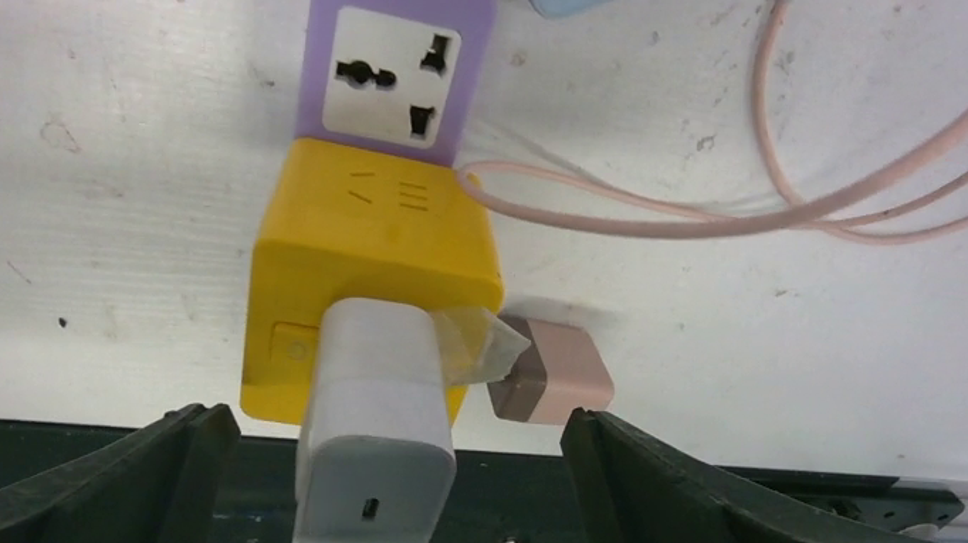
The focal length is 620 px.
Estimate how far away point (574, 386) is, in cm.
24.2
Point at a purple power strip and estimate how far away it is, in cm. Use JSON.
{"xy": [439, 155], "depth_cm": 18.9}
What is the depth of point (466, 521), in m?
0.364
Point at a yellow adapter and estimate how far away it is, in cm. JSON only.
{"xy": [375, 233], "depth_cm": 14.6}
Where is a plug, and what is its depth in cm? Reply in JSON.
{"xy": [375, 464], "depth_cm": 11.4}
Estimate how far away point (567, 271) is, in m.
0.255
